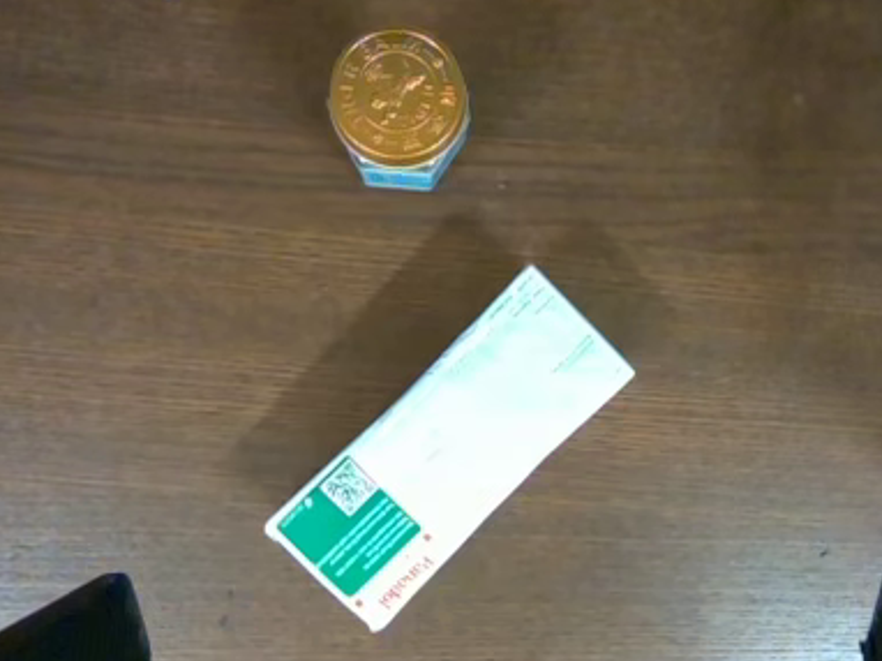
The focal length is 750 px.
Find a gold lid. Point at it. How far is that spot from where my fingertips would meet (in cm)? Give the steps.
Where the fingertips would meet: pixel (508, 612), depth ≈ 9.5 cm
Gold lid: pixel (398, 98), depth ≈ 21.7 cm
Forward = object depth - fingertip depth = 21.7 - 9.5 = 12.2 cm
Right of the fingertips ≈ -3.3 cm
Down from the fingertips ≈ -10.6 cm
Straight-line distance = √(forward² + right² + down²) = √(12.2² + (-3.3)² + (-10.6)²) = 16.5 cm
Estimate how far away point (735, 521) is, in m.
0.285
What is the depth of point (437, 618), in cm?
27.2
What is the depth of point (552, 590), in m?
0.277
